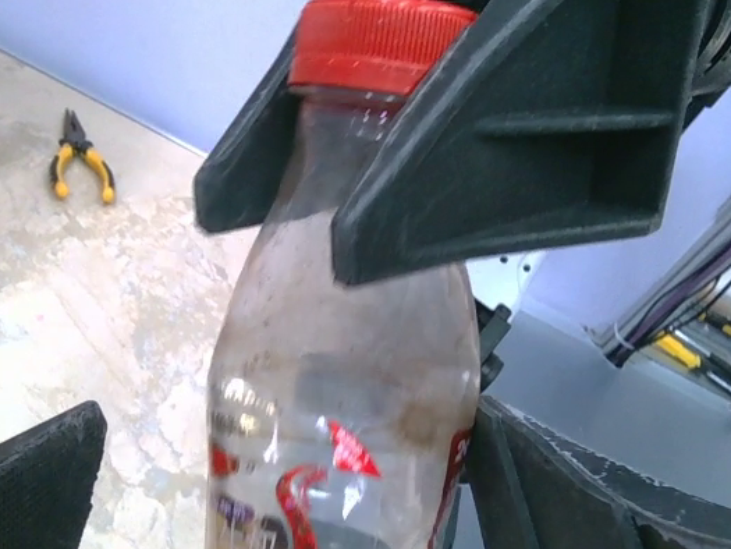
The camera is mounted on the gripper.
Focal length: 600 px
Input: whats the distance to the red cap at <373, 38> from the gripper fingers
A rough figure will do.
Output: 0.08 m
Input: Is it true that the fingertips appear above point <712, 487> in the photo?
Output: yes
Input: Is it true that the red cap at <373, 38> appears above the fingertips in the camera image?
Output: yes
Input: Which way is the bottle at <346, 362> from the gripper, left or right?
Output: right
